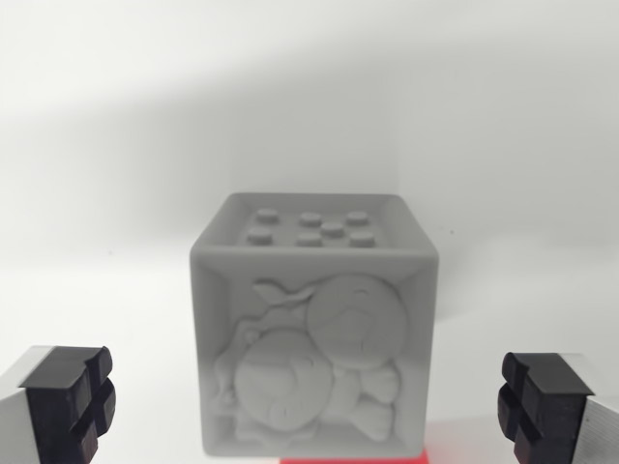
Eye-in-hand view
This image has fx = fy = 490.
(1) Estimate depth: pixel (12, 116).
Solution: 5.9 inches
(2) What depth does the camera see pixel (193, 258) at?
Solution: 4.1 inches
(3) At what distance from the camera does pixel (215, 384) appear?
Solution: 4.5 inches
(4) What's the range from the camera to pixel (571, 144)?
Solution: 5.9 inches
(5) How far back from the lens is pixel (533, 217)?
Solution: 6.2 inches
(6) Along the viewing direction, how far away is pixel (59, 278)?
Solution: 6.5 inches
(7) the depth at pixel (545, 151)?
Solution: 5.9 inches
